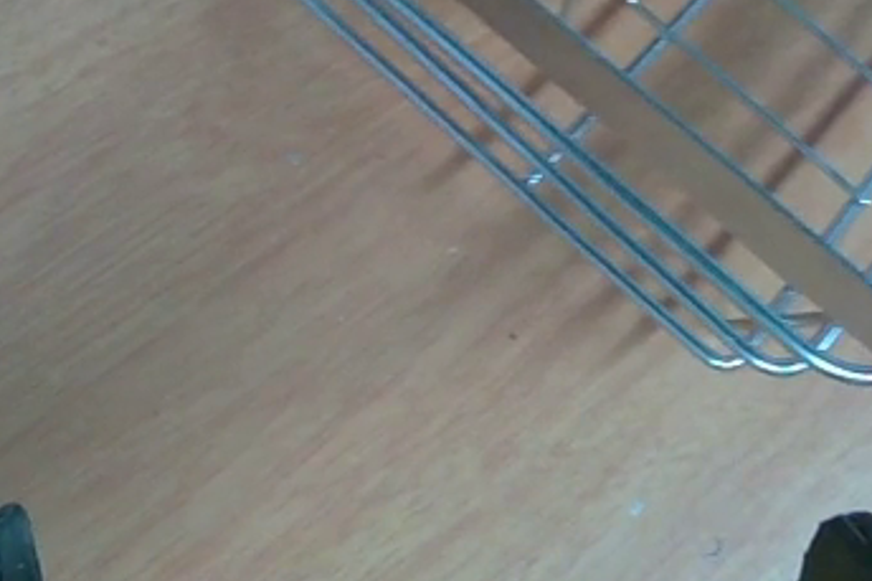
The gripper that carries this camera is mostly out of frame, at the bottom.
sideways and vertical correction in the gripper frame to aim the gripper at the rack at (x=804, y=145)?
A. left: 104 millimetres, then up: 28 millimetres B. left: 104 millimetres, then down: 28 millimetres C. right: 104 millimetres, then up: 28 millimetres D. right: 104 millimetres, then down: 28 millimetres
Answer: D
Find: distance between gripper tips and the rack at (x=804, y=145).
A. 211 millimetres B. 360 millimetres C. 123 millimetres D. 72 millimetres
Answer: A
